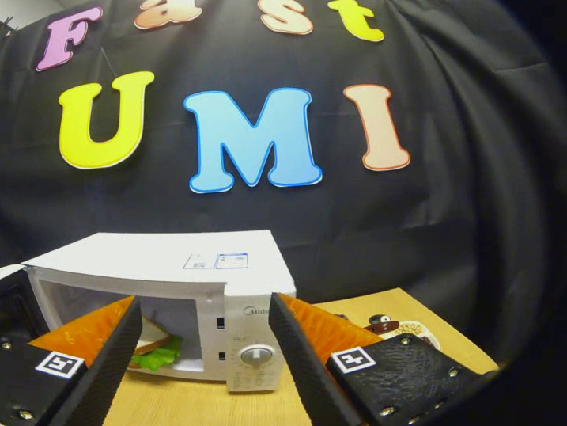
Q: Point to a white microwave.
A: (169, 268)
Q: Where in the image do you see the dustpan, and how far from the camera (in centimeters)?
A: I don't see any dustpan in this image.
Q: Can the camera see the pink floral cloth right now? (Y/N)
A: N
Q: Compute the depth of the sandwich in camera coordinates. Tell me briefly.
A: Close to 31.8 centimetres.
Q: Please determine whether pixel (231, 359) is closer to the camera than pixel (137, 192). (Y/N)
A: Y
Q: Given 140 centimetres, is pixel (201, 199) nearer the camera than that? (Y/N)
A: Y
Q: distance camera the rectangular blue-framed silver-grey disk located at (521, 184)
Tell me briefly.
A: This photo doesn't show any rectangular blue-framed silver-grey disk.
